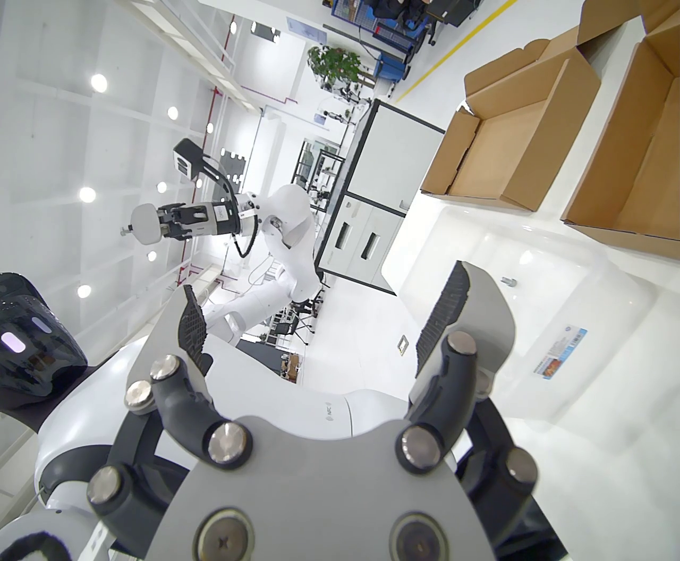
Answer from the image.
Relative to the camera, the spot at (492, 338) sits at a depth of 3 inches.
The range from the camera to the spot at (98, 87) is 112 inches.
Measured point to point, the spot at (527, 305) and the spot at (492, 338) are 14 inches apart.
